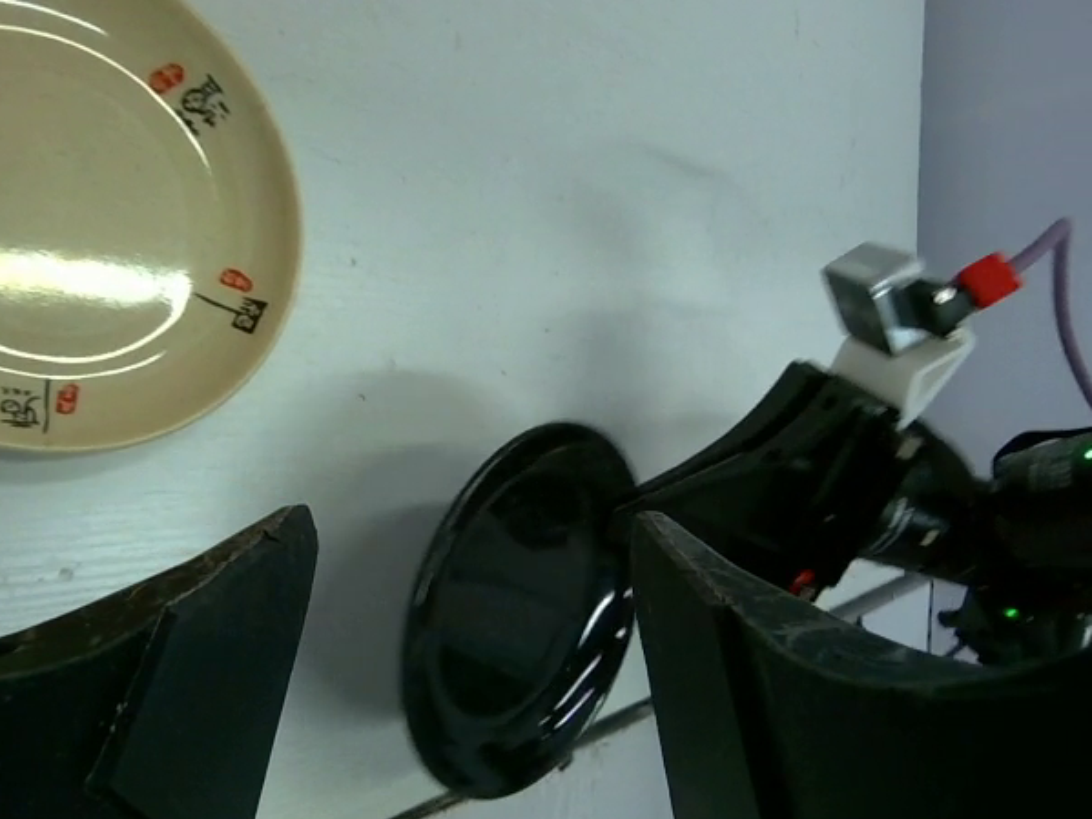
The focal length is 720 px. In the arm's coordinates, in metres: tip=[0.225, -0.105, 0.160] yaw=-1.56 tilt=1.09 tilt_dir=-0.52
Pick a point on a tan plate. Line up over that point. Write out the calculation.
Tan plate: at (113, 201)
Spot straight below the gripper: (198, 484)
Offset right in the image ≈ -0.029 m
Offset up in the image ≈ 0.094 m
Image right, in the arm's axes = (cos(yaw), sin(yaw)) = (cos(-1.56), sin(-1.56)) = (0.011, -1.000)
Image up, in the arm's axes = (-sin(yaw), cos(yaw)) = (1.000, 0.011)
Move = offset right × image right + offset up × image up = -0.029 × (0.011, -1.000) + 0.094 × (1.000, 0.011) = (0.094, 0.030) m
Goal = tip + move = (0.225, -0.105) + (0.094, 0.030) = (0.319, -0.075) m
Distance to move = √(0.094² + 0.030²) = 0.099 m
Lined up to begin with (within 0.02 m)? 0.099 ≥ 0.02, so no
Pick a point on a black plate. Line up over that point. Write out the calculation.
Black plate: at (522, 606)
Spot straight below the gripper: (198, 484)
Offset right in the image ≈ 0.106 m
Offset up in the image ≈ -0.050 m
Image right, in the arm's axes = (cos(yaw), sin(yaw)) = (cos(-1.56), sin(-1.56)) = (0.011, -1.000)
Image up, in the arm's axes = (-sin(yaw), cos(yaw)) = (1.000, 0.011)
Move = offset right × image right + offset up × image up = 0.106 × (0.011, -1.000) + (-0.050) × (1.000, 0.011) = (-0.049, -0.107) m
Goal = tip + move = (0.225, -0.105) + (-0.049, -0.107) = (0.176, -0.212) m
Distance to move = √((-0.049)² + (-0.107)²) = 0.118 m
Lined up to begin with (within 0.02 m)? 0.118 ≥ 0.02, so no
